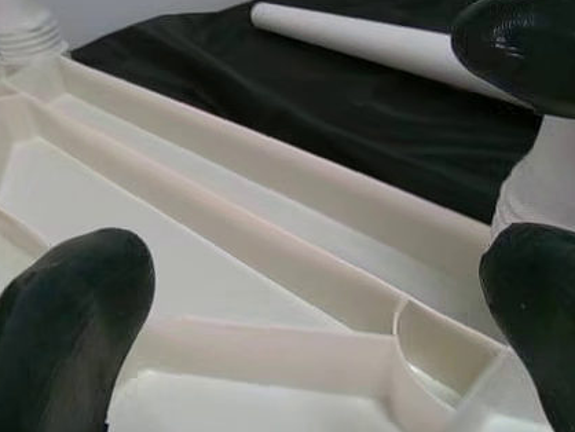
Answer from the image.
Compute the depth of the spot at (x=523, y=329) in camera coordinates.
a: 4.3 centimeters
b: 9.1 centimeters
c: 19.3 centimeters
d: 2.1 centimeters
b
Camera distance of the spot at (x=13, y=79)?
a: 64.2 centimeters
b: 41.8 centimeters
b
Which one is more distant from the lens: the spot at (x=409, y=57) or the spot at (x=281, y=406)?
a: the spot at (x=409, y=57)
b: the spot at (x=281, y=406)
a
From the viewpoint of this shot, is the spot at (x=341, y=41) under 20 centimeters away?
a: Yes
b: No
b
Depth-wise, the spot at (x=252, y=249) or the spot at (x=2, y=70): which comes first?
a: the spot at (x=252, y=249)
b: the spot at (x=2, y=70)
a
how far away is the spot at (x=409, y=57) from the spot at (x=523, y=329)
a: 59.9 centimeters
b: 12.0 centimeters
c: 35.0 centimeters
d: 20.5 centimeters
c
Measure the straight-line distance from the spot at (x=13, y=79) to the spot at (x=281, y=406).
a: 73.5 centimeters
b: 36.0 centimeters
b
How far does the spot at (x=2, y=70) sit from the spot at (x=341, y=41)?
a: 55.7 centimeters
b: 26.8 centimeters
b
